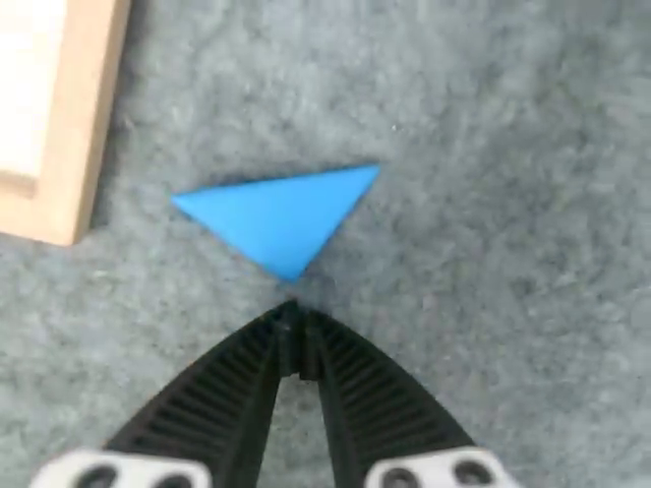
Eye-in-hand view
distance from the light blue triangle at 280,214 to the surface at 322,181 is roughly 12 millimetres
Of the surface at 458,390 and the light blue triangle at 280,214, nearest the camera position is the light blue triangle at 280,214.
Between the surface at 168,420 and the surface at 536,331, the one that comes first in depth is the surface at 168,420.
The camera sees the surface at 485,474 at a depth of 74 millimetres.
The distance from the camera to the surface at 322,181 is 105 millimetres.
The distance separating the surface at 204,146 and the surface at 168,420 is roughly 61 millimetres.
The estimated depth of the surface at 204,146 from the camera is 110 millimetres.
